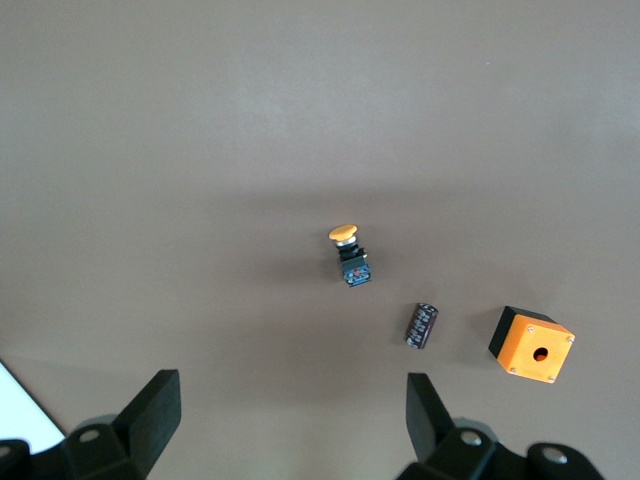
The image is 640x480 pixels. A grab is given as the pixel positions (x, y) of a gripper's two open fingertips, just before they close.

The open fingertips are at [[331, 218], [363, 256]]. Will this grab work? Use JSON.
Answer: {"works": false, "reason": "finger_hits_object"}

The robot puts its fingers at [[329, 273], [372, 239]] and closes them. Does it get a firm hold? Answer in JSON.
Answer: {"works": true}

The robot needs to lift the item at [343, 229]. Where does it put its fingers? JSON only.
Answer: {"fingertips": [[331, 259], [371, 246]]}

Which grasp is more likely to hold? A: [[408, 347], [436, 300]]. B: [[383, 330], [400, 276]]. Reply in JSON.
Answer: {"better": "A", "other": "misses"}

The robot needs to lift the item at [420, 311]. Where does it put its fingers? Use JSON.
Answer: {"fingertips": [[398, 329], [439, 316]]}

